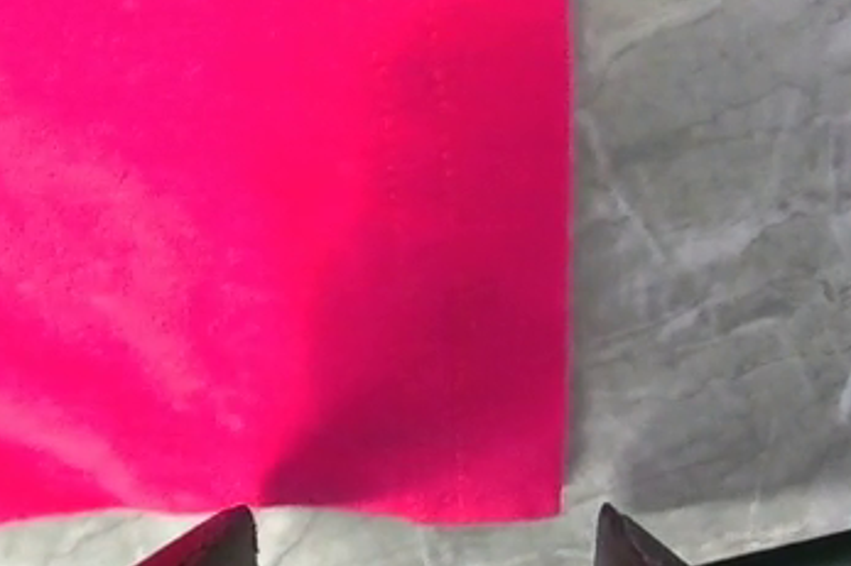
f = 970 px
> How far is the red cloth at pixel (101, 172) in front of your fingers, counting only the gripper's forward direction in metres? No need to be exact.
0.02
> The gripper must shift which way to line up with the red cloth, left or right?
left
